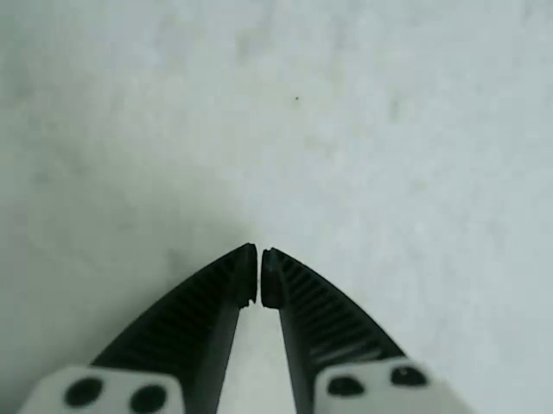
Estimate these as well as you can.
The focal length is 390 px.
1. does the surface at <492, 387> sit further than 8 centimetres away from the lens
Yes or no?
Yes
2. At what distance from the camera does the surface at <218, 112> appear? No need to be exact. Write numbers in words.
Sixteen centimetres
3. Depth estimate for the surface at <24, 298>, please. No need to be exact. Write numbers in words.
Fourteen centimetres
4. What's the 3D distance the surface at <201, 212> to the surface at <518, 292>? No need to be exact. Write numbers in words.
Fourteen centimetres
5. distance from the surface at <291, 106> to the surface at <218, 112>? No need to be exact. Write numbers in words.
Three centimetres
6. Tell me the distance from the viewpoint to the surface at <472, 143>. No need to be exact. Write numbers in words.
Seventeen centimetres
7. What's the range from the camera to the surface at <291, 106>? No need to be exact. Write numbers in words.
Sixteen centimetres
